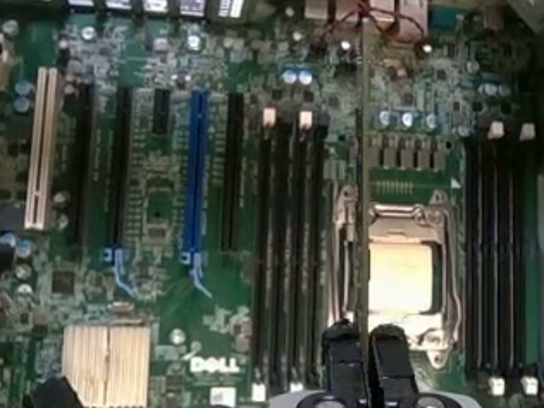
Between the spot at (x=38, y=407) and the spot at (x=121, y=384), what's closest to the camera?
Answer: spot at (x=38, y=407)
